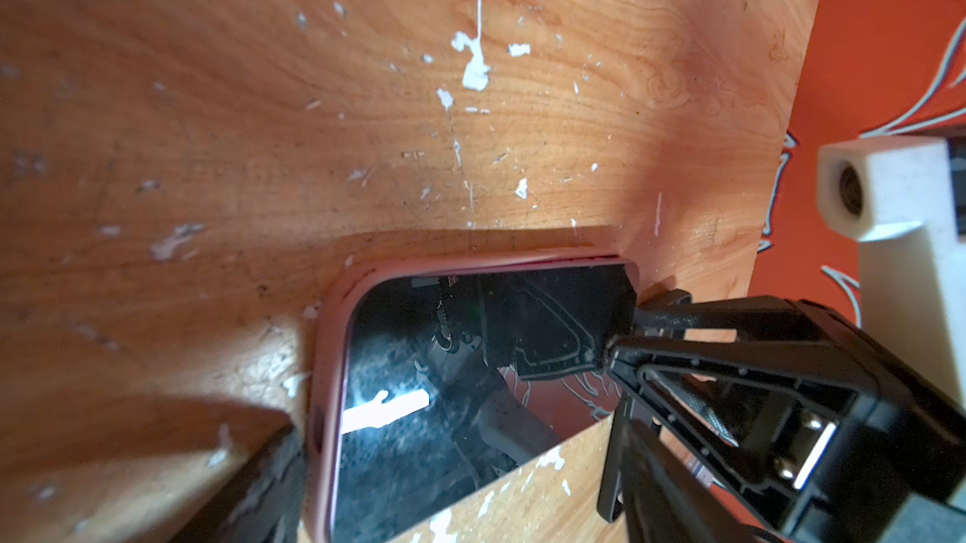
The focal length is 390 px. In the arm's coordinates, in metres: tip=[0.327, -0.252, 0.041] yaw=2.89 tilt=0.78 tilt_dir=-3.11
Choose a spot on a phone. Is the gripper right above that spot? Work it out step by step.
Phone: pixel (420, 420)
Spot straight below the gripper: (412, 411)
Error right in the image ~ 0.003 m
Error up in the image ~ -0.004 m
Image right, in the arm's axes = (cos(yaw), sin(yaw)) = (cos(2.89), sin(2.89)) = (-0.969, 0.249)
Image up, in the arm's axes = (-sin(yaw), cos(yaw)) = (-0.249, -0.969)
Move = error right * image right + error up * image up = 0.003 * (-0.969, 0.249) + (-0.004) * (-0.249, -0.969) = (-0.002, 0.005) m
Goal = tip + move = (0.327, -0.252) + (-0.002, 0.005) = (0.325, -0.247) m
Length of the move = sqrt((-0.002)**2 + 0.005**2) = 0.005 m
Lined up (within 0.02 m)? 0.005 < 0.02, so yes
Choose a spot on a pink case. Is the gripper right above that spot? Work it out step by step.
Pink case: pixel (348, 281)
Spot straight below the gripper: (412, 411)
Error right in the image ~ -0.010 m
Error up in the image ~ 0.035 m
Image right, in the arm's axes = (cos(yaw), sin(yaw)) = (cos(2.89), sin(2.89)) = (-0.969, 0.249)
Image up, in the arm's axes = (-sin(yaw), cos(yaw)) = (-0.249, -0.969)
Move = error right * image right + error up * image up = -0.010 * (-0.969, 0.249) + 0.035 * (-0.249, -0.969) = (0.001, -0.036) m
Goal = tip + move = (0.327, -0.252) + (0.001, -0.036) = (0.328, -0.288) m
Length of the move = sqrt(0.001**2 + (-0.036)**2) = 0.036 m
Lined up (within 0.02 m)? 0.036 >= 0.02, so no
